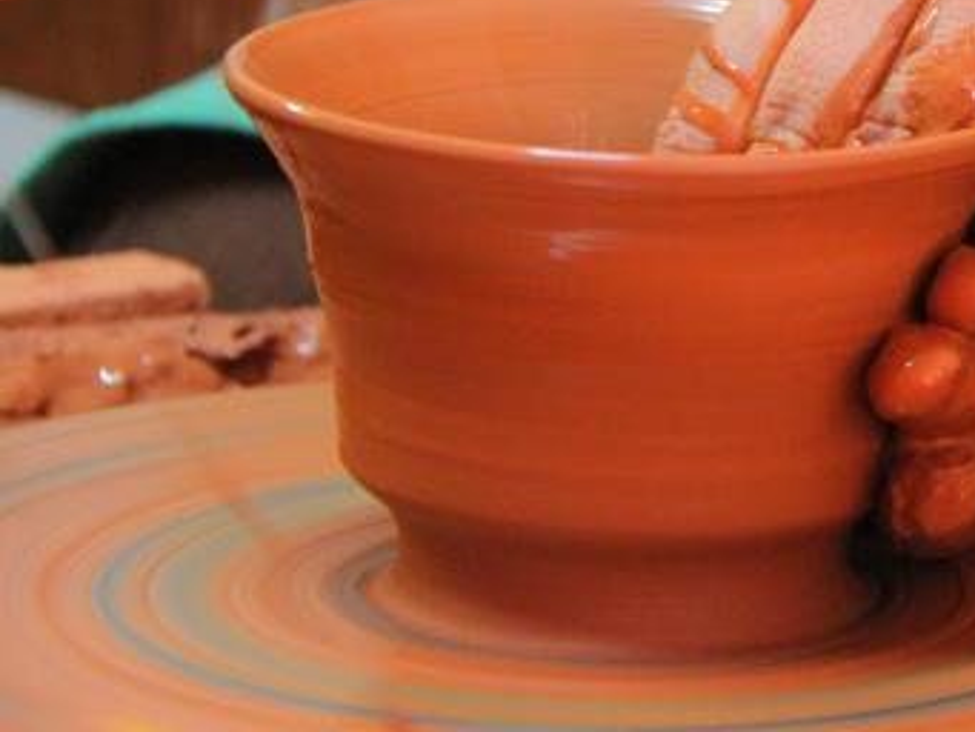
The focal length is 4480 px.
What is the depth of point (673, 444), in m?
0.948
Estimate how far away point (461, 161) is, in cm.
91.5
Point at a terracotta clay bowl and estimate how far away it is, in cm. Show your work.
Position in the image: (593, 313)
Edge pixels: (335, 10), (856, 616)
Apparent size = √((856 − 335)² + (616 − 10)²) = 799 px
Real size ≈ 17.0 cm
Distance from the camera = focal length × real size ÷ apparent size = 4480 × 17.0 ÷ 799 = 95.3 cm
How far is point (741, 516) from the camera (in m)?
0.960
